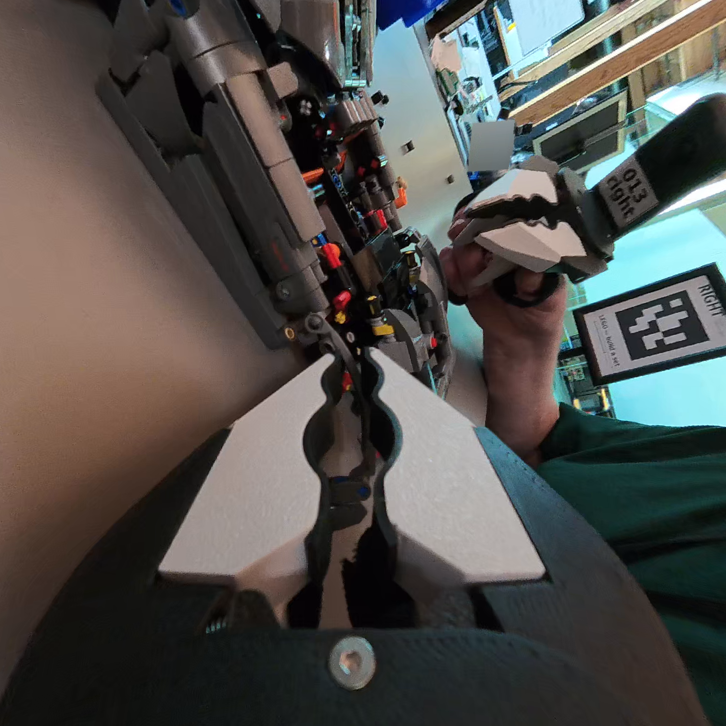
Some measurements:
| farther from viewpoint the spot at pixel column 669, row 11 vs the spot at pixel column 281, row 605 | spot at pixel column 669, row 11 |
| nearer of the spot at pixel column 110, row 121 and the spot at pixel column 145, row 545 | spot at pixel column 145, row 545 |
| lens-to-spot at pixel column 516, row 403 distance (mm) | 428 |
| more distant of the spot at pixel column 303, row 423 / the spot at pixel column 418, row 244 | spot at pixel column 418, row 244 |
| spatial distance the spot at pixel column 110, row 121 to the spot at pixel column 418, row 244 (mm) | 147 |
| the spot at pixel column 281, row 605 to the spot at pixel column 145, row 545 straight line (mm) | 29 |
